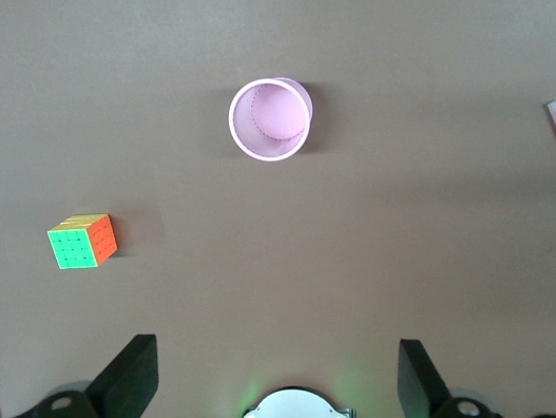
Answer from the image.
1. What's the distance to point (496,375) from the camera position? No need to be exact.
Somewhere near 629 mm.
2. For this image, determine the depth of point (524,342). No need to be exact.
Its depth is about 603 mm.
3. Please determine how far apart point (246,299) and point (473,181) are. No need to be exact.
Approximately 376 mm.
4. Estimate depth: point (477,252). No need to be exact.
Estimated at 566 mm.
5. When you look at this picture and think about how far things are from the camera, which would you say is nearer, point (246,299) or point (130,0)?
It's point (130,0).
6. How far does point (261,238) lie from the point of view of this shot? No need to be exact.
It's roughly 605 mm from the lens.
